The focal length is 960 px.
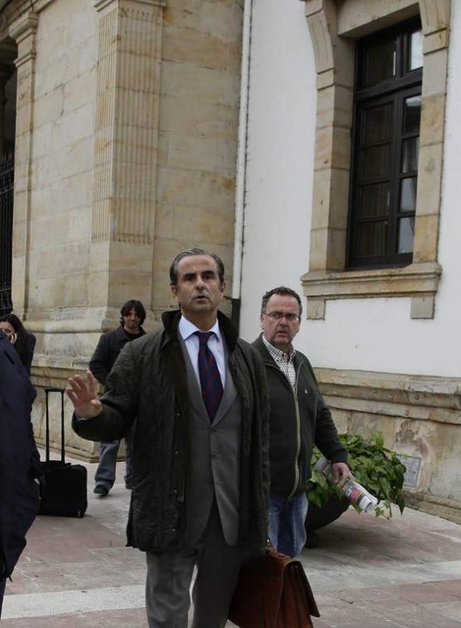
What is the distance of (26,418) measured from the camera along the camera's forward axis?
9.50ft

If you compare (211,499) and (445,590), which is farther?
(445,590)

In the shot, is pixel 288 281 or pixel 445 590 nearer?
pixel 445 590

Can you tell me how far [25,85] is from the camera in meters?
14.0

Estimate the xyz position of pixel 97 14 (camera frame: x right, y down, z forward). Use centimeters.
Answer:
(-164, -363, 1207)

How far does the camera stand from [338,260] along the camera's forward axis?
10627 mm

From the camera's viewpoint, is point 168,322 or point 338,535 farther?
point 338,535

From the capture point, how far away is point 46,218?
43.2 feet

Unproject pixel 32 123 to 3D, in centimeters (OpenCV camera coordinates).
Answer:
(-281, -268, 1374)

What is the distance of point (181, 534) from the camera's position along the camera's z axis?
3.55 metres

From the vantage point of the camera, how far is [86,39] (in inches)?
486

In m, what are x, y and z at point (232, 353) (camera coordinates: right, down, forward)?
(0.00, 0.16, 3.88)

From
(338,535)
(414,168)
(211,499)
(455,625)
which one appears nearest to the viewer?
(211,499)

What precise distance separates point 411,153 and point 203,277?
22.2ft

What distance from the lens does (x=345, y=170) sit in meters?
10.7

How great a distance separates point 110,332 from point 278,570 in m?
5.64

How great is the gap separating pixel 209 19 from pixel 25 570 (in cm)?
782

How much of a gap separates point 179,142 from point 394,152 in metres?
2.84

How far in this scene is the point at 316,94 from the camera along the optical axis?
1092 cm

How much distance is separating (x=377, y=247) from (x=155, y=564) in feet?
23.8

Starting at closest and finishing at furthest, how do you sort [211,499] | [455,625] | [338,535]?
[211,499] < [455,625] < [338,535]

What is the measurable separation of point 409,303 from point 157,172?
3.80 m

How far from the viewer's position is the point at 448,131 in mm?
9184
